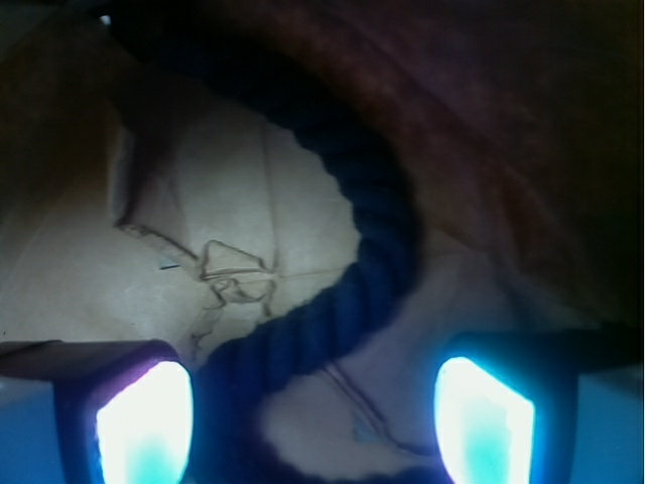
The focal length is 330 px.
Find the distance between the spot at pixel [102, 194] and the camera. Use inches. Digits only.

4.3

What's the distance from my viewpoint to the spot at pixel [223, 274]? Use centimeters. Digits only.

10.4

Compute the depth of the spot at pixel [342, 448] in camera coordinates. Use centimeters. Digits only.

9.5

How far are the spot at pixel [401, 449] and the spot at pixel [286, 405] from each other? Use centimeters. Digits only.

3.6

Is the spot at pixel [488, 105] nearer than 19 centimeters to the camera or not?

yes

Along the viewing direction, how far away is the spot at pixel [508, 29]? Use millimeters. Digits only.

94

